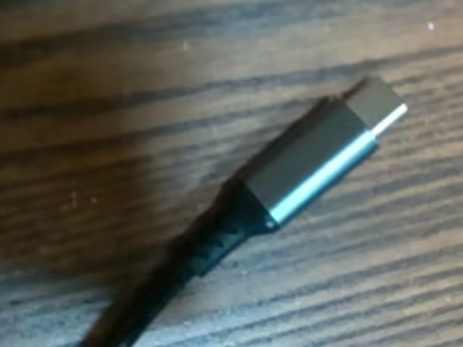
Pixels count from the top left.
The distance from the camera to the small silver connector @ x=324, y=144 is 10.2 cm.
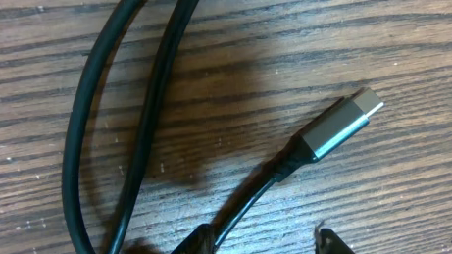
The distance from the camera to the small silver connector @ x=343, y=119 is 10.3 cm.
